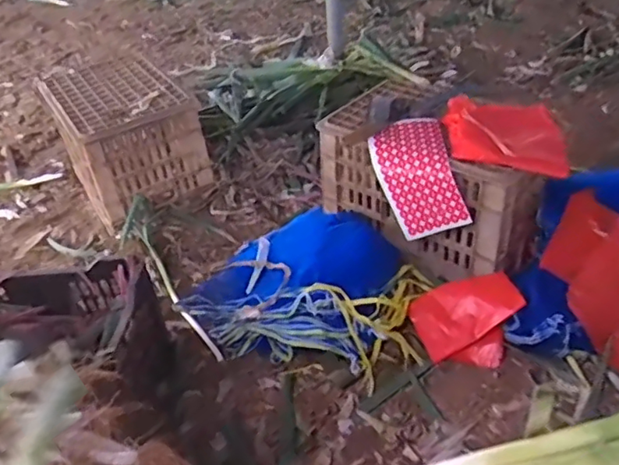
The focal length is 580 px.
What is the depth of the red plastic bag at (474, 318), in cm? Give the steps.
Edges: (409, 307), (524, 306)
True size: about 23.8 cm
Apparent size = sqrt((524 - 409)^2 + (307 - 306)^2) = 115 px
Depth = focal length * true size / apparent size = 580 * 23.8 / 115 = 120.0 cm
